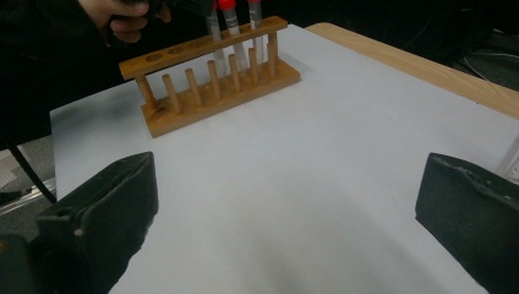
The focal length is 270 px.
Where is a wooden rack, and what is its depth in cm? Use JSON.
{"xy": [190, 105], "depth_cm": 38.3}
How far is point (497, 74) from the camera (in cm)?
140.9
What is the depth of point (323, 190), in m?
0.28
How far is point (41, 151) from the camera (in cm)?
138.4
